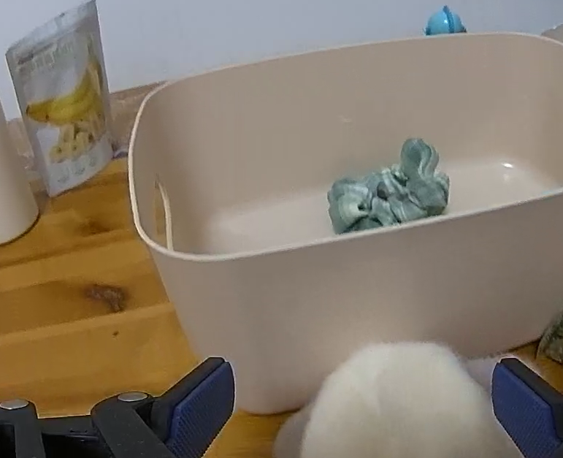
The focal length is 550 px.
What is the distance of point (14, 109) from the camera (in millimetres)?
654

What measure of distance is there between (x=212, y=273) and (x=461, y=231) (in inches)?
3.78

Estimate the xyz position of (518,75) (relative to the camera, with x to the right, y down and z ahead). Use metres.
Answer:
(0.181, -0.121, 0.383)

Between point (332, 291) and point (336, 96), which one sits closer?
point (332, 291)

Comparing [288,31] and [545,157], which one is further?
[288,31]

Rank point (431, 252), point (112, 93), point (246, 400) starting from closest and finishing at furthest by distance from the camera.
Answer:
point (431, 252), point (246, 400), point (112, 93)

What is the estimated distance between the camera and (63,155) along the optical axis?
47.8 centimetres

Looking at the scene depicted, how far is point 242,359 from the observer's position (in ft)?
0.772

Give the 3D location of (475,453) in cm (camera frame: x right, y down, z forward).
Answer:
(6.7, 8.0, 17.3)

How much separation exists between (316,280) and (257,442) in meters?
0.109

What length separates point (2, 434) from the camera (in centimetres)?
8.7

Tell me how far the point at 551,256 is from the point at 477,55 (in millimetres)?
211

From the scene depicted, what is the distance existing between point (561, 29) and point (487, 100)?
9.0cm

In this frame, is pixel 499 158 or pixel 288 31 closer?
pixel 499 158

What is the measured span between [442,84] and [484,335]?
0.210 m

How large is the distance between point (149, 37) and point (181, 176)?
1.198 ft

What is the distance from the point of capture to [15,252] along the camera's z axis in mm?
424

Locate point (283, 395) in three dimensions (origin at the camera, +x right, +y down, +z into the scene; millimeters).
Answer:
(0, 82, 261)

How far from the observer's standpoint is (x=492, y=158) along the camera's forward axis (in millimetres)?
424

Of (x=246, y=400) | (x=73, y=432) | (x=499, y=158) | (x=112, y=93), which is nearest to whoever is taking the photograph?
(x=73, y=432)

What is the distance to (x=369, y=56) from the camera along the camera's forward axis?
0.369 m

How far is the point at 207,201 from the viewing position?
39.7 cm

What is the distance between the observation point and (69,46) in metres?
0.447
